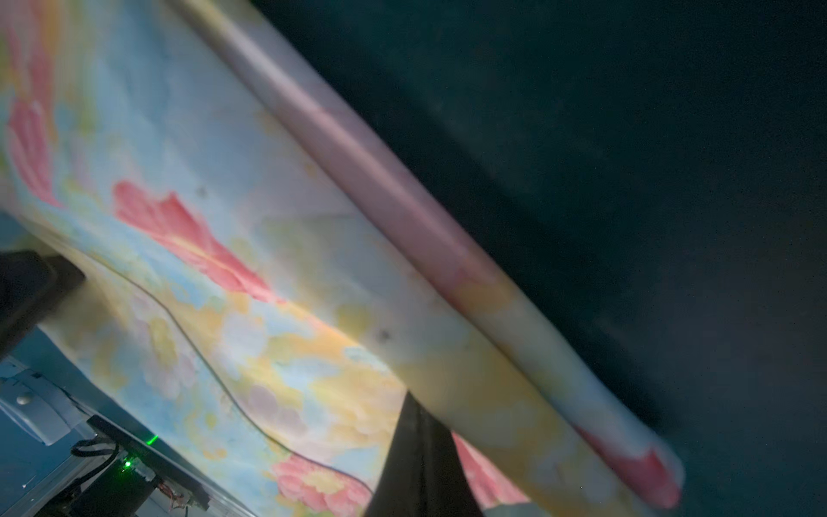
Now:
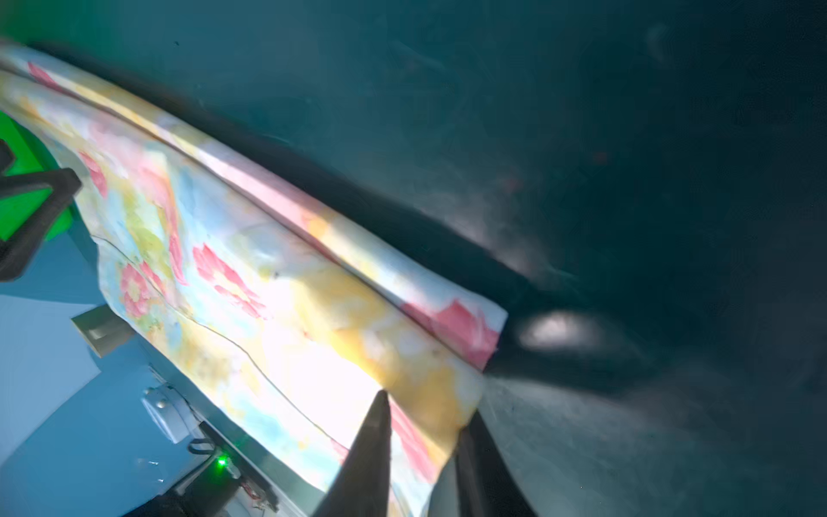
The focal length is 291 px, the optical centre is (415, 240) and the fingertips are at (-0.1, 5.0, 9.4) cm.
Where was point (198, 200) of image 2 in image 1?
[185, 109]
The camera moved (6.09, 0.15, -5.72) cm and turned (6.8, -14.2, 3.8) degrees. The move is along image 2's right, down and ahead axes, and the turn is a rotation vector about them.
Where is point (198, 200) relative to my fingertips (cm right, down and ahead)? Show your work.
Same point in image 1: (185, 109)
Lens distortion: small
Without the rotation = (185, 109) rotated by (-6.8, 14.2, -3.8) degrees = (285, 174)
Shift in x = 285 - 198 = 87 px
Pixels from centre = 285 - 415 = -130 px
Depth = (focal length * move right - pixels from centre * move ahead) / shift = (291 * 6.09 - (-130) * (-5.72)) / 87 = (1772.19 - 743.6) / 87 = 1028.59 / 87 = 11.8 cm
Right of the camera = (x - centre x) * depth / focal length = (198 - 415) * 11.8 / 291 = -8.8 cm
Down from the camera = (y - centre y) * depth / focal length = (200 - 240) * 11.8 / 291 = -1.6 cm
Offset = (right, down, depth) - fingertips = (-8.8, -1.6, 11.8) - (-0.1, 5.0, 9.4) = (-8.7, -6.6, 2.4) cm
Would the fingertips close on that exact spot? no
